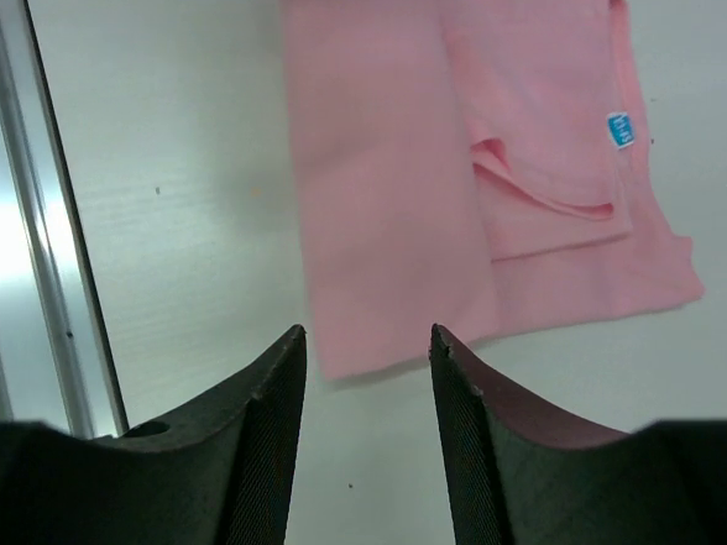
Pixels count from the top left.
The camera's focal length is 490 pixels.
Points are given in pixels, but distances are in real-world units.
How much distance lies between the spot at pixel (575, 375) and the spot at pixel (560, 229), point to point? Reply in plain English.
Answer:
The distance is about 3.4 inches.
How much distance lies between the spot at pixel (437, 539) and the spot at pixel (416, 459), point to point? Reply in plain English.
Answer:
The distance is about 1.7 inches.
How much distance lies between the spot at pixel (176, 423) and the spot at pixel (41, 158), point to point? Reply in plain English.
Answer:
The distance is about 8.2 inches.
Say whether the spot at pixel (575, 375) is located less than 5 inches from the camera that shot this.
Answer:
No
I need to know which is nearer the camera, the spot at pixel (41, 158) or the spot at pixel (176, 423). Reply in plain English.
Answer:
It's the spot at pixel (176, 423).
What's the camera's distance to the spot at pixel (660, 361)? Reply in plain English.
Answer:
That's 11.6 inches.
